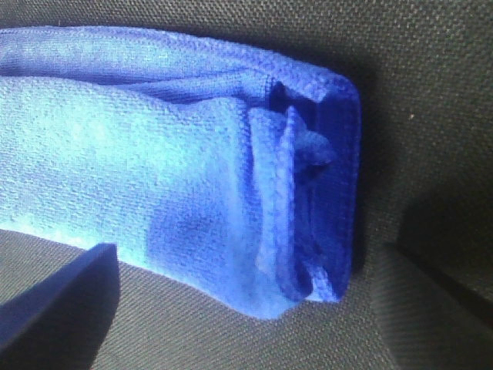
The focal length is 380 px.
Aiming the tool tip at the blue towel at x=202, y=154 without moving forward requires 1.4 cm to the left and 3.2 cm up.
The remaining forward travel before the fingers are even with the blue towel is 2.1 cm.
